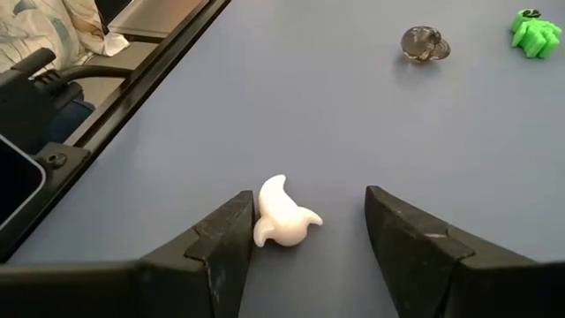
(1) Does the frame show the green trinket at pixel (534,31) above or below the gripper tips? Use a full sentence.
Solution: The green trinket at pixel (534,31) appears above the gripper tips in the frame.
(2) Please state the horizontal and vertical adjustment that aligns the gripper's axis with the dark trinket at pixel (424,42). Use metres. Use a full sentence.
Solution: The alignment correction needed for the dark trinket at pixel (424,42) in the end effector's frame is 0.068 m to the right and 0.060 m up.
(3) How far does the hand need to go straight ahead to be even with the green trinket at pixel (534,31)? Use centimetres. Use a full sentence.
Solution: For the fingertips to be even with the green trinket at pixel (534,31), the arm must advance 7.7 cm.
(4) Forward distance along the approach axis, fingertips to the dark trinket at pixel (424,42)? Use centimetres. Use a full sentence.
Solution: Measured along the approach axis, the fingertips are short of the dark trinket at pixel (424,42) by 7.2 cm.
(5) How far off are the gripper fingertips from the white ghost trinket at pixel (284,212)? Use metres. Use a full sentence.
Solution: The distance separating the white ghost trinket at pixel (284,212) from the fingertips is 0.011 m.
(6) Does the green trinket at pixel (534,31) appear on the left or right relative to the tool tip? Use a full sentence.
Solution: The green trinket at pixel (534,31) is positioned to the gripper's right.
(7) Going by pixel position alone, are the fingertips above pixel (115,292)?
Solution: Yes.
